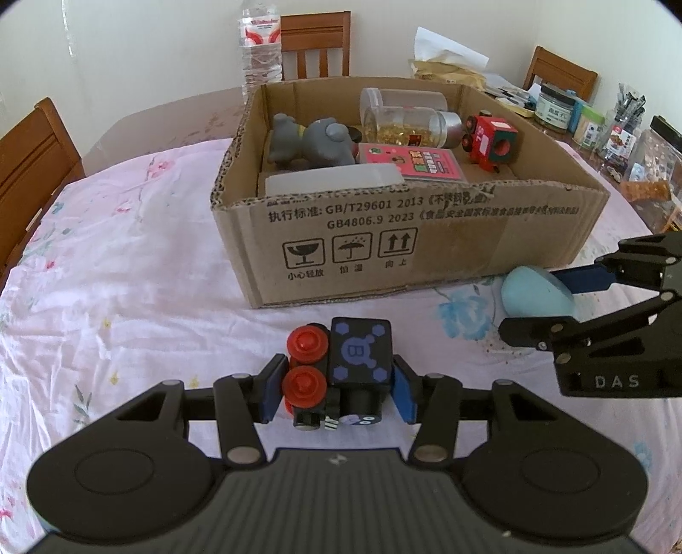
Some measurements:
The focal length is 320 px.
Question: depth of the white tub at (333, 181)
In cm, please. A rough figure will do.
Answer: 18 centimetres.

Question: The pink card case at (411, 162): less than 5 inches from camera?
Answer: No

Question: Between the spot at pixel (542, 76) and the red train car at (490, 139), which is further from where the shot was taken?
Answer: It would be the spot at pixel (542, 76).

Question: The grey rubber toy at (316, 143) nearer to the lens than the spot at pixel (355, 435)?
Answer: No

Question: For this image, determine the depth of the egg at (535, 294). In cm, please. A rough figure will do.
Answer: 17 centimetres, roughly.

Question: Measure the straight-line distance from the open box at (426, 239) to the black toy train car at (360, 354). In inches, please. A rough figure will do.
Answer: Just about 3 inches.

